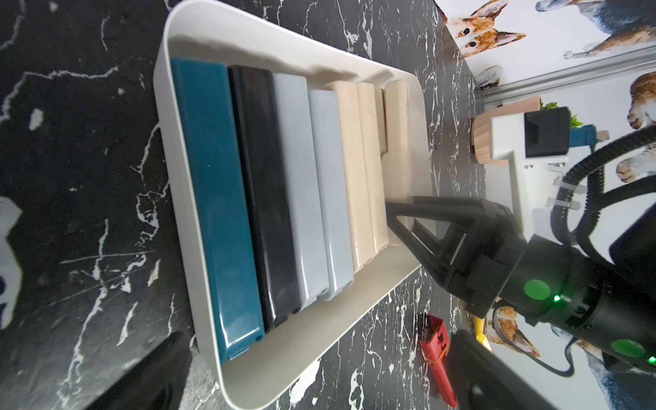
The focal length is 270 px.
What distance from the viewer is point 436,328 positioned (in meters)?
0.390

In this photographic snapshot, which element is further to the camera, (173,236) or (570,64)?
(570,64)

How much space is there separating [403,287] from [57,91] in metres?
0.342

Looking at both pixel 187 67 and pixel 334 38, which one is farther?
pixel 334 38

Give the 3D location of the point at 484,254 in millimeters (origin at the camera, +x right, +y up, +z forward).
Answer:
(114, -33, 200)

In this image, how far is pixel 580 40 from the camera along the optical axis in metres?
0.540

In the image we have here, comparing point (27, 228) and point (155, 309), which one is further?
point (155, 309)

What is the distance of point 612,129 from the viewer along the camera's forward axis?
0.582 metres

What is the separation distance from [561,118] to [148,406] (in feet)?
0.799

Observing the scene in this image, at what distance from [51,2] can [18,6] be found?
11 millimetres

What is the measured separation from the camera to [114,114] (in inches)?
4.80

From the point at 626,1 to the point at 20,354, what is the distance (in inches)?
31.99

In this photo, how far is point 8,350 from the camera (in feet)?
0.325

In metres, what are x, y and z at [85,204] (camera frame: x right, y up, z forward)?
(-0.107, 0.000, 0.115)

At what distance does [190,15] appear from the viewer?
0.381 ft

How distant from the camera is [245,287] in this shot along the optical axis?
135 mm

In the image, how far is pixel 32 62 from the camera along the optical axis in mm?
102

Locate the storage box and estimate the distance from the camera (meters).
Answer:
(278, 375), 0.151 meters
